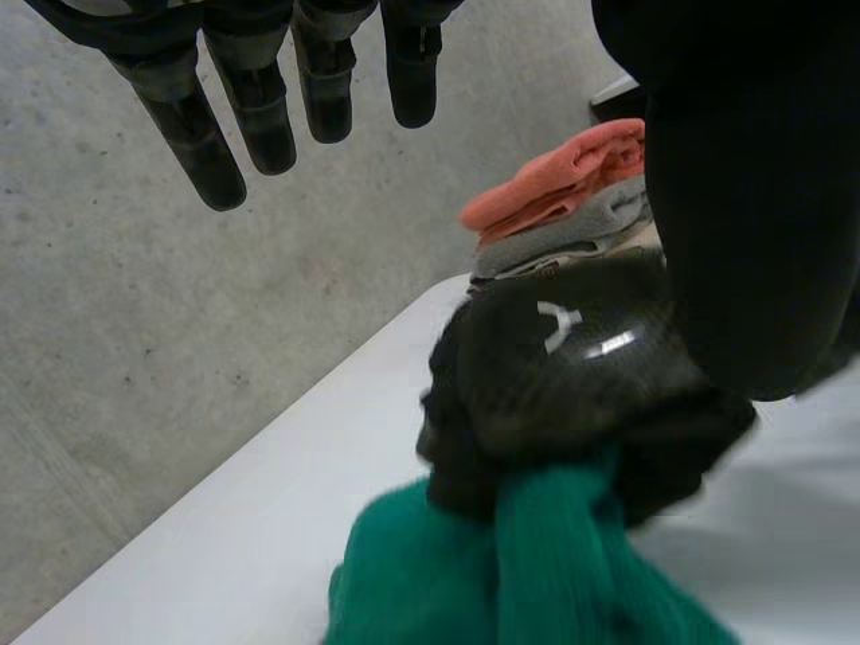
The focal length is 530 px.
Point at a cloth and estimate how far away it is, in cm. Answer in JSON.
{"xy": [605, 155], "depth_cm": 55.8}
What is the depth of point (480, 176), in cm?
116.2
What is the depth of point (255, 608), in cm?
37.6
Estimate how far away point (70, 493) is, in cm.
55.1
